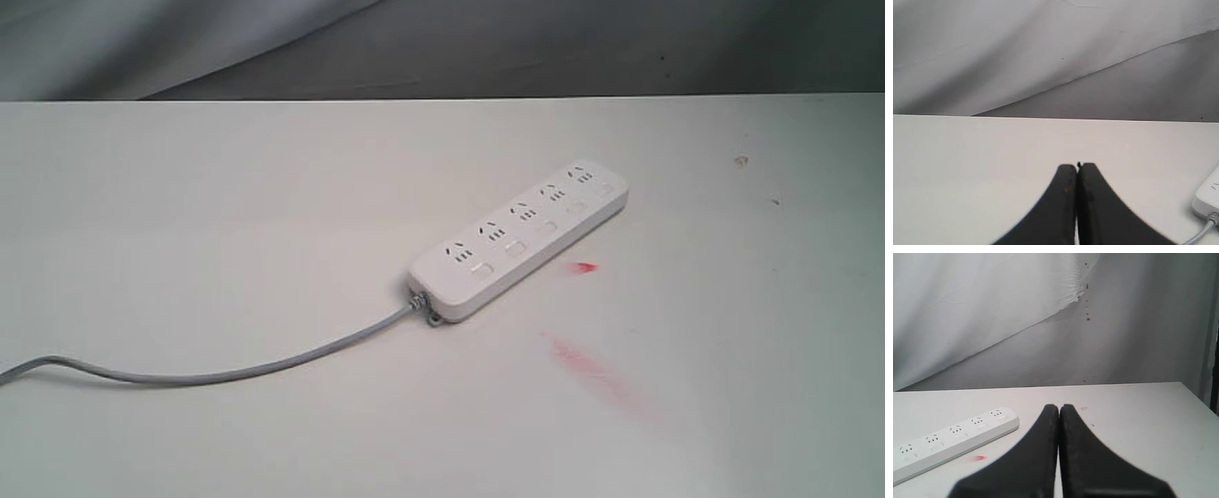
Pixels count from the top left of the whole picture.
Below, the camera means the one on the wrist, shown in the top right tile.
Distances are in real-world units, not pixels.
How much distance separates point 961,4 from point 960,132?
17.64 inches

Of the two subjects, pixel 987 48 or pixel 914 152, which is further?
pixel 987 48

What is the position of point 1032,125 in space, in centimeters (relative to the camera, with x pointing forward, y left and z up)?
(73.5, 5.1, -0.7)

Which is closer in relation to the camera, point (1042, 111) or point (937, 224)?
point (937, 224)

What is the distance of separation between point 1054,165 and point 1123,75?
649 mm

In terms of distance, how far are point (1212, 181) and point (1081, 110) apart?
0.669m

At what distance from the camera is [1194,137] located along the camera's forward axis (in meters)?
0.741

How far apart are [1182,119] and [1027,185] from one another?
0.910 metres

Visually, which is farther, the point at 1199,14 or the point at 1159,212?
the point at 1199,14

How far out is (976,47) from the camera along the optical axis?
1.005 m

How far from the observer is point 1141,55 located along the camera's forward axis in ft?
3.688

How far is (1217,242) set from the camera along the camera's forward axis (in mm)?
437

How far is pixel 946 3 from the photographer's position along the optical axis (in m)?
0.947

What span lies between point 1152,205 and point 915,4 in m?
0.824

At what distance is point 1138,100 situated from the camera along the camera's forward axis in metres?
1.196

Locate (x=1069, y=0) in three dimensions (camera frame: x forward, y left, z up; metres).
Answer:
(0.999, -0.042, 0.370)

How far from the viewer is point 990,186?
0.524m

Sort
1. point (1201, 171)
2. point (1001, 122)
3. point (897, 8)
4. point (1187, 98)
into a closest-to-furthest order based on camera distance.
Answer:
point (1201, 171)
point (1001, 122)
point (897, 8)
point (1187, 98)

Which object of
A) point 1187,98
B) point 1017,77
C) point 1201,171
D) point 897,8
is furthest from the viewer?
point 1187,98

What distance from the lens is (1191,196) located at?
52.8 cm

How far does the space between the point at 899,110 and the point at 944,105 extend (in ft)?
0.425

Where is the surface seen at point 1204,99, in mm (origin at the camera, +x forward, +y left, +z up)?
(1231, -562, 87)

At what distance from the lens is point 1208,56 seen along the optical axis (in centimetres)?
116.7
